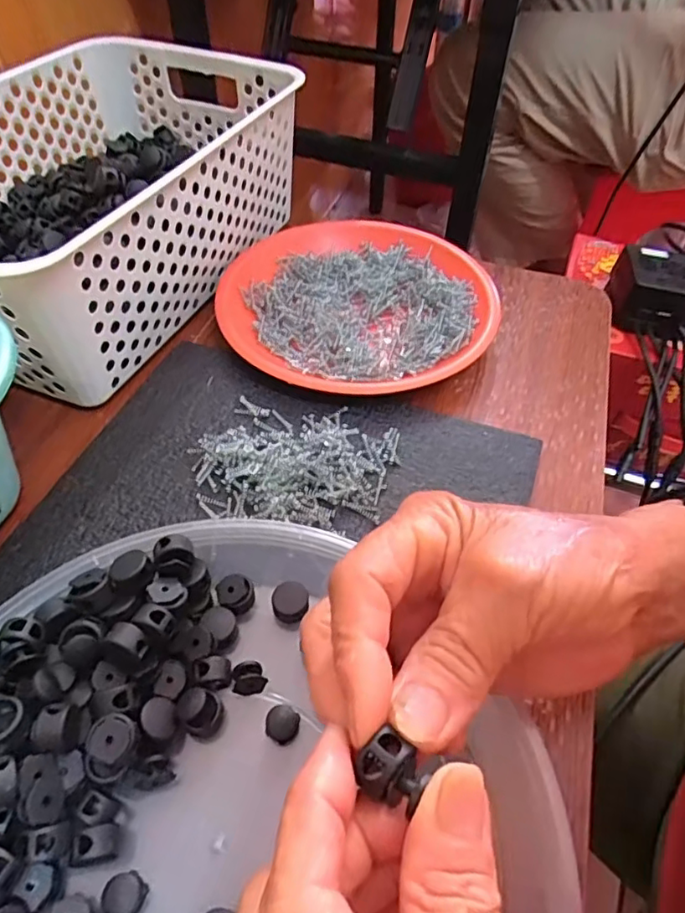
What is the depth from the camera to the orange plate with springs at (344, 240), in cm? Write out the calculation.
Edge pixels: (214, 308), (501, 308)
True size parallel to the image plane ≈ 21.0 cm
Size in the image = 501 - 214 = 287 px
Focal length ≈ 570 px
Depth = focal length × true size / size in the image = 570 × 21.0 / 287 = 41.7 cm
